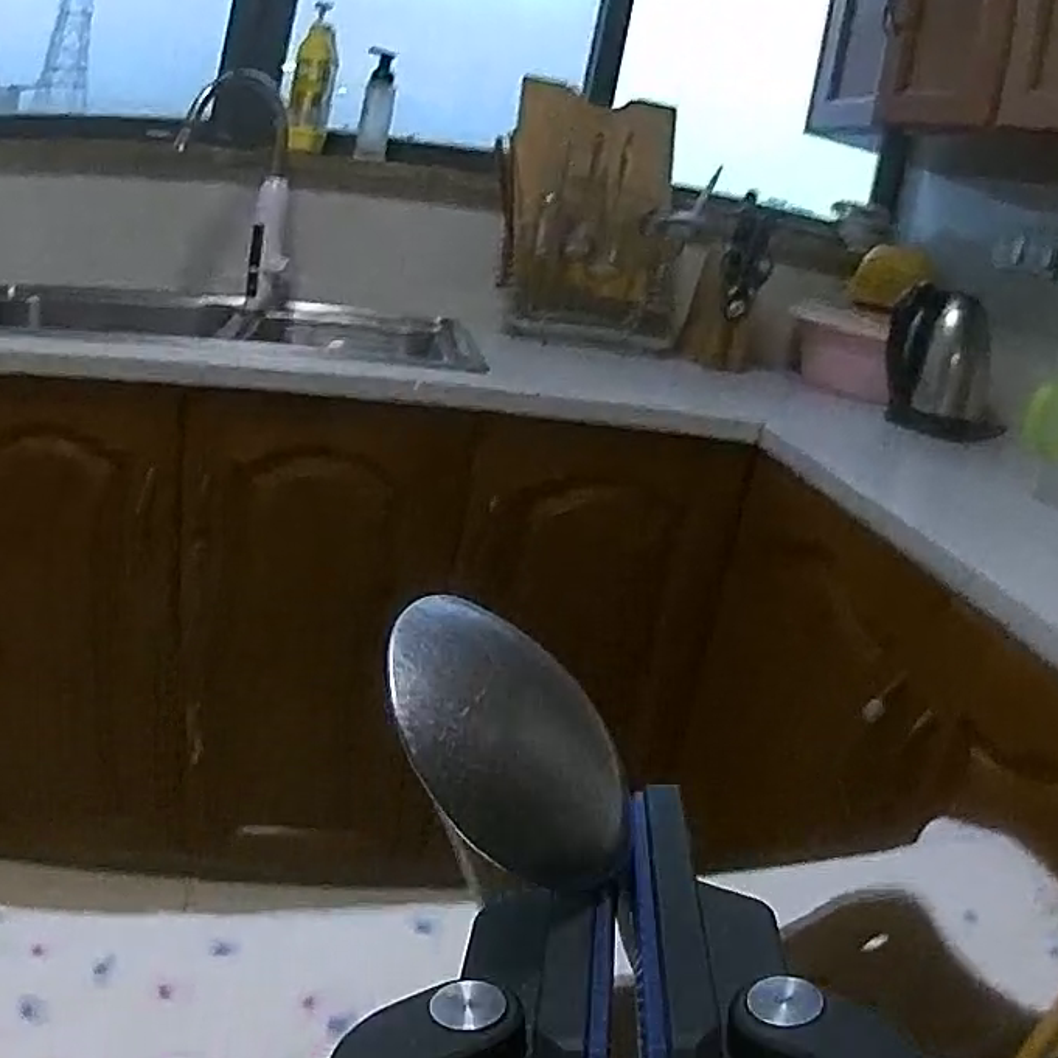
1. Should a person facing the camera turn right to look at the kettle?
No.
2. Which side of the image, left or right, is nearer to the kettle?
Right.
